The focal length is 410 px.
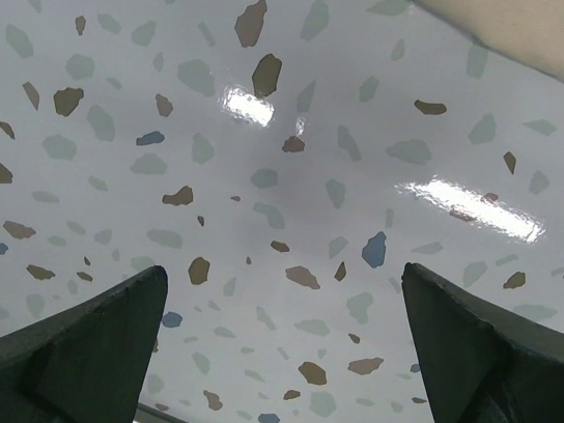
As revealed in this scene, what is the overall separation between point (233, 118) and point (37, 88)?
0.341 ft

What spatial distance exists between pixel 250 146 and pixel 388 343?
0.457 ft

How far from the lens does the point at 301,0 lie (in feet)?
0.550

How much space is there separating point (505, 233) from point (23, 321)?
314 mm

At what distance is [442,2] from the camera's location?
156mm

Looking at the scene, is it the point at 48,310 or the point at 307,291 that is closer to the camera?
the point at 307,291

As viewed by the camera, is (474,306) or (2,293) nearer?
(474,306)

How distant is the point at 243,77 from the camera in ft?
0.613

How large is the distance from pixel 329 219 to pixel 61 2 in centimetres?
16.3

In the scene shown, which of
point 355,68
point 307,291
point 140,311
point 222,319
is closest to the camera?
point 140,311

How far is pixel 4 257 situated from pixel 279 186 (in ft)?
0.628

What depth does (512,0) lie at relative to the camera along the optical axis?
0.151m

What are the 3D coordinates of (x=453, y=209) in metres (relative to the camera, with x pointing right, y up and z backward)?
(0.084, 0.001, -0.193)

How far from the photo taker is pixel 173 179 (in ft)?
0.715

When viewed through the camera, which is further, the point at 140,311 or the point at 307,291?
the point at 307,291

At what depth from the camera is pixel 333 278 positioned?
0.224m

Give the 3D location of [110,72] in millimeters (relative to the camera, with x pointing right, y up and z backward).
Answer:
(-83, 68, -199)

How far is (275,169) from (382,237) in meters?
0.065

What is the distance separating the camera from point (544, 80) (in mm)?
160

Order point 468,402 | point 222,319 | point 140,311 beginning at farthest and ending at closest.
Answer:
point 222,319
point 140,311
point 468,402

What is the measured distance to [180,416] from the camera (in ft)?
0.994

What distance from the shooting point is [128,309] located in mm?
118

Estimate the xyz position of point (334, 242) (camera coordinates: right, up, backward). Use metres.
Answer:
(0.028, -0.016, -0.214)
